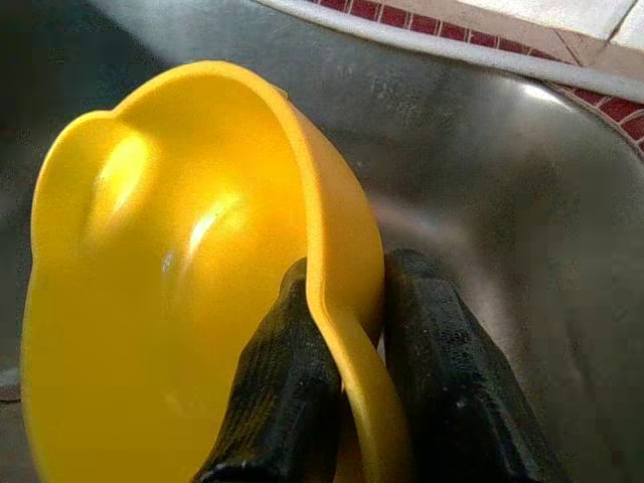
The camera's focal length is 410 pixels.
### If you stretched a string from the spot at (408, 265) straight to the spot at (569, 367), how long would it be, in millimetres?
179mm or so.

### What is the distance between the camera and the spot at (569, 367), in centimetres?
The spot at (569, 367) sits about 20.6cm away.

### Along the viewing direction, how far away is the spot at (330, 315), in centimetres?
Roughly 6.2cm from the viewpoint.

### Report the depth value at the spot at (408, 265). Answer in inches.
Its depth is about 3.1in.

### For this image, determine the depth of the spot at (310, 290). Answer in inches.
It's 2.5in away.

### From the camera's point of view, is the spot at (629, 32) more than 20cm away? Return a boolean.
true

